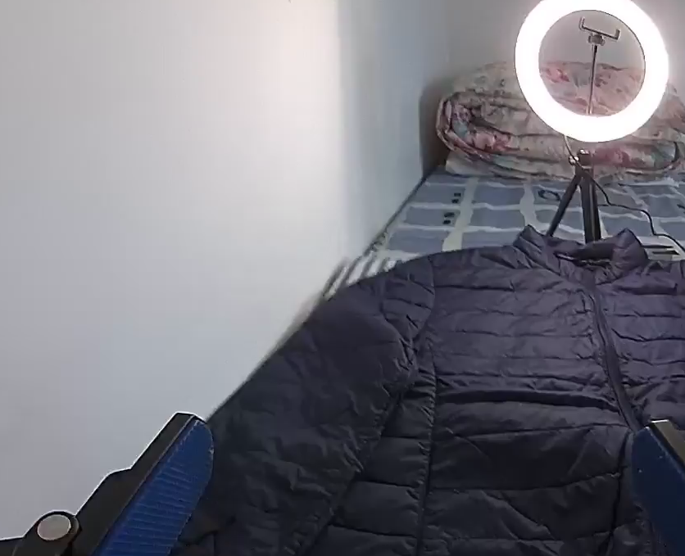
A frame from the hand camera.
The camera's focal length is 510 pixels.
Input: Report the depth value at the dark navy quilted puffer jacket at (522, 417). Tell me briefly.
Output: 45.0 cm or so.
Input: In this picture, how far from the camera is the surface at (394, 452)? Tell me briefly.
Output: Maybe 45.5 cm.
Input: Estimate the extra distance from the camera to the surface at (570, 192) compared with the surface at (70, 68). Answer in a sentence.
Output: It's 52.0 cm farther away.
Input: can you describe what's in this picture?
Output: a dark puffer jacket is laid out on a bed with a patterned sheet, with a lit ring light on a tripod and folded floral bedding behind it, and blue and black gripper fingers at the bottom edges.
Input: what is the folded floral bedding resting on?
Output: on the bed
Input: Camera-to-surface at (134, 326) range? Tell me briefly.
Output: Roughly 41.5 cm.
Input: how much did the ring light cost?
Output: i can't tell the ring light's price from a photo.
